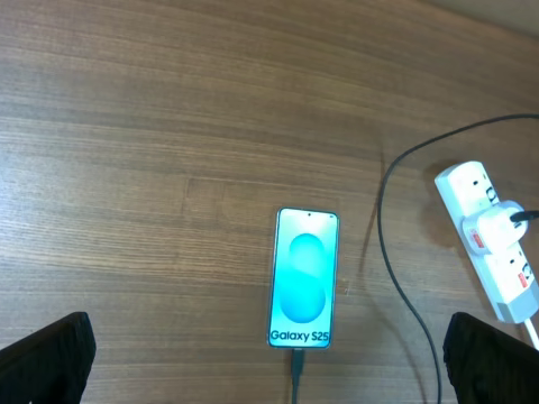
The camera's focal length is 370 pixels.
Looking at the phone at (307, 230), how wide is it?

The phone at (307, 230) is roughly 0.069 m across.

I'd like the real length of the phone at (307, 230), please.

The length of the phone at (307, 230) is about 0.146 m.

Give me the direct distance from the white adapter at (489, 231) to the phone at (307, 230).

The white adapter at (489, 231) and the phone at (307, 230) are 0.206 m apart.

